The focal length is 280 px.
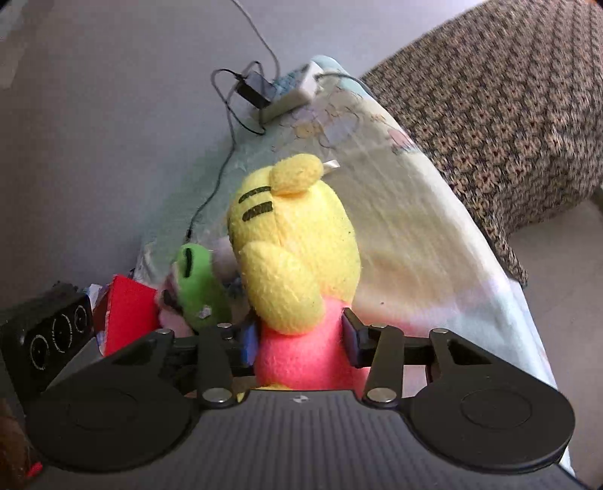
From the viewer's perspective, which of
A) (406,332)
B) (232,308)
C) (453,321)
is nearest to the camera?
(453,321)

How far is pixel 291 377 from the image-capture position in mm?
100

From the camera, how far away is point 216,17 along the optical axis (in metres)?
0.43

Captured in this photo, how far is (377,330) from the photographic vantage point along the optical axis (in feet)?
0.31

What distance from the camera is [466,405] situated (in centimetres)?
4.7

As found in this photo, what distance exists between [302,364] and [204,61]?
642 mm

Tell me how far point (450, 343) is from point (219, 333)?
7.6 cm

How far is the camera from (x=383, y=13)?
465 mm

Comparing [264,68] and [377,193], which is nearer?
[377,193]

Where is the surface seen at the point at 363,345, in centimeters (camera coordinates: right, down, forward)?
(2.1, 3.5, 9.1)

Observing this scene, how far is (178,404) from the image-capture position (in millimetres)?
50

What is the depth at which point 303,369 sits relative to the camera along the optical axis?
10.1 centimetres

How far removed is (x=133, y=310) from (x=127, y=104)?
0.49m

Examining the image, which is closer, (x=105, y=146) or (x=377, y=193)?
(x=377, y=193)

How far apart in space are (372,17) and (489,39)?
274 millimetres

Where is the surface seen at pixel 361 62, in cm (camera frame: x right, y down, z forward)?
(14.3, -44.1, 56.7)

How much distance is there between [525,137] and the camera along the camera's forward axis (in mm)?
284

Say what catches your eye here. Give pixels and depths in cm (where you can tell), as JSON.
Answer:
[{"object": "patterned brown chair", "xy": [509, 124], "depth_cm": 30.6}, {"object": "green frog plush", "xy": [200, 287]}, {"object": "red box", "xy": [128, 313], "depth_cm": 36.1}]
